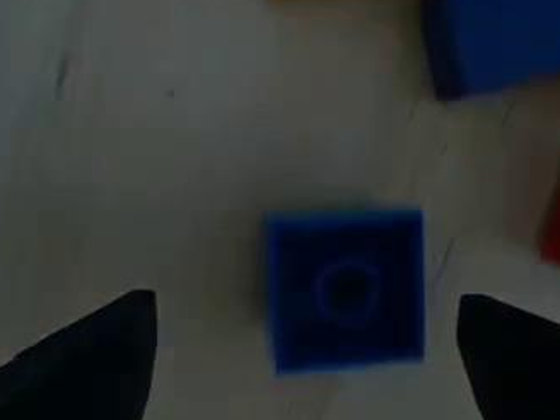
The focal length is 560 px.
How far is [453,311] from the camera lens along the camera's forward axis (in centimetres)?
14.2

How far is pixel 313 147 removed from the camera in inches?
5.21

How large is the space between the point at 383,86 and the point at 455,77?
0.017 metres

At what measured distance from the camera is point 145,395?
9.9cm

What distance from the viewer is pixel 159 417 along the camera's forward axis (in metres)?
0.133

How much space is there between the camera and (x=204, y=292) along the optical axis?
0.132 metres

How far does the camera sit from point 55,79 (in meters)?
0.122

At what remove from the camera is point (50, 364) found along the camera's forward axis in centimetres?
7.2

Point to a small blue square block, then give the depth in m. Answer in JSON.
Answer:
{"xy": [345, 289], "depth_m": 0.120}

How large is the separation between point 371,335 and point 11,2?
0.107 metres

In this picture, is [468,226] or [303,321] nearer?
[303,321]

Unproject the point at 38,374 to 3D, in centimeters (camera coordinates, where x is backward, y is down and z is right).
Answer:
(-6.8, 2.1, -3.1)

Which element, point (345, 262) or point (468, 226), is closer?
point (345, 262)

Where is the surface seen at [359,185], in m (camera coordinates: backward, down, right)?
(-0.135, -0.006, 0.019)

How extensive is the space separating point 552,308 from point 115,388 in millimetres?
115

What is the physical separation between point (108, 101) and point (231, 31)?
3.2cm

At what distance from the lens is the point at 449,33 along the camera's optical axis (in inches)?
4.69
